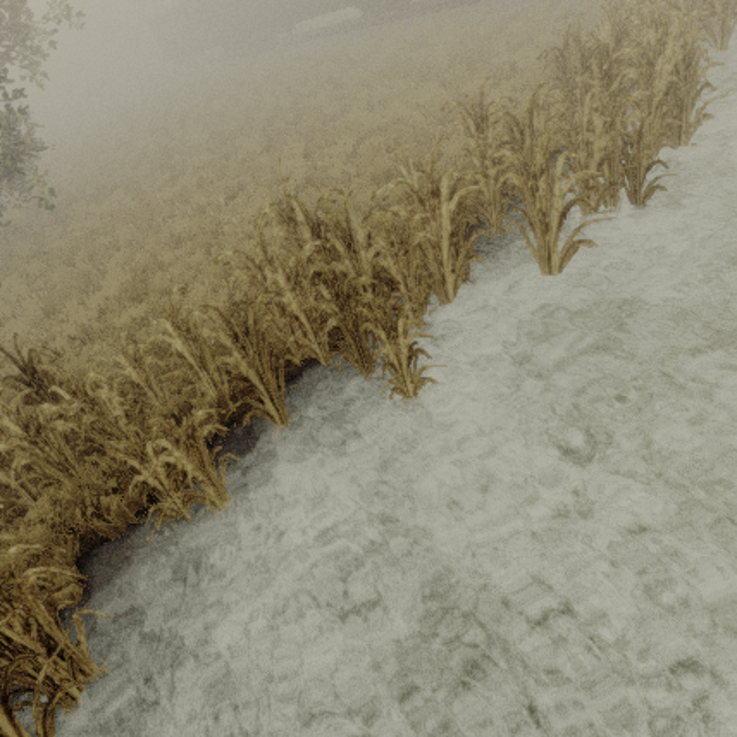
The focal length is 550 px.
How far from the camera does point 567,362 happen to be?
19.1 feet

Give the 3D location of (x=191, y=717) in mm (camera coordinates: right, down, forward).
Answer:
(-1308, 2498, 4136)

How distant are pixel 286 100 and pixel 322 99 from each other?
3.59m

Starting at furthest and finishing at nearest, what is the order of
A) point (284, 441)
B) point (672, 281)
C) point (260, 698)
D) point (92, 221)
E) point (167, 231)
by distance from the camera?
point (92, 221), point (167, 231), point (672, 281), point (284, 441), point (260, 698)

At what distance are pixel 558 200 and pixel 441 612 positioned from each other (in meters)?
4.12

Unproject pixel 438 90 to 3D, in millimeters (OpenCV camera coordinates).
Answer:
(1589, -6567, 12642)

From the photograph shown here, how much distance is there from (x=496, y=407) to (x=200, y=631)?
329 cm

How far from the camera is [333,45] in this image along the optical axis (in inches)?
1007

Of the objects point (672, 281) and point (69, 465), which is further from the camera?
point (672, 281)

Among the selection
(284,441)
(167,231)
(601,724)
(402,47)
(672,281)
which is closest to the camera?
(601,724)

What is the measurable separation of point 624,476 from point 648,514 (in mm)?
354

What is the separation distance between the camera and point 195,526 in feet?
17.5

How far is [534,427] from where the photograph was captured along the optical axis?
5.34 m

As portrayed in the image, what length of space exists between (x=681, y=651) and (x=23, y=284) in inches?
483

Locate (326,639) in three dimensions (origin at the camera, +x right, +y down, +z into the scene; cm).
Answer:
(-35, 201, 437)

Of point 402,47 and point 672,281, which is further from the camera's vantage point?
point 402,47

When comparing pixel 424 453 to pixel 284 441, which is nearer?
pixel 424 453

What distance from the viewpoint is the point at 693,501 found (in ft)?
14.9

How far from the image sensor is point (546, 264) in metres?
6.52

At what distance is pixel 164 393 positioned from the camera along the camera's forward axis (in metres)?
6.42

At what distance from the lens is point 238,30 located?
1327 inches

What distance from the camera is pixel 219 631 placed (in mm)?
4555
